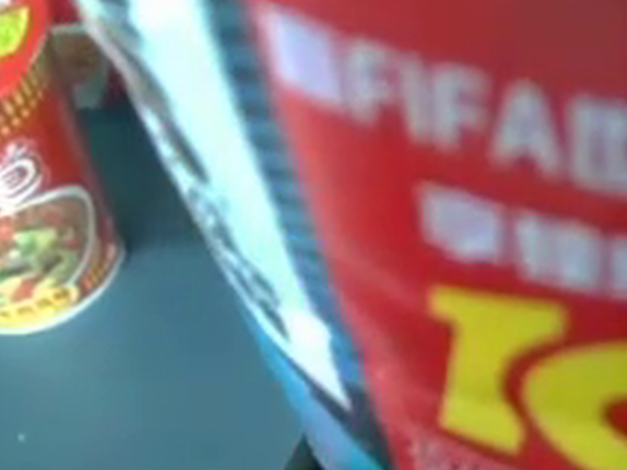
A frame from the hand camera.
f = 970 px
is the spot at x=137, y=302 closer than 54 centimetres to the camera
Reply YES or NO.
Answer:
YES
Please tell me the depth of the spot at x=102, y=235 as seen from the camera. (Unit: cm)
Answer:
38.1 centimetres
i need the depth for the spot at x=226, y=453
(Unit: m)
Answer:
0.339 metres
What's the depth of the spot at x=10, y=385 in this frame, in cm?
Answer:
37.6 centimetres
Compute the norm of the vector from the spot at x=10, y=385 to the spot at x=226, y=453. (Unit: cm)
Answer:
8.6 centimetres
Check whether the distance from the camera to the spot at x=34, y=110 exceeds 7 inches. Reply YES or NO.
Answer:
YES
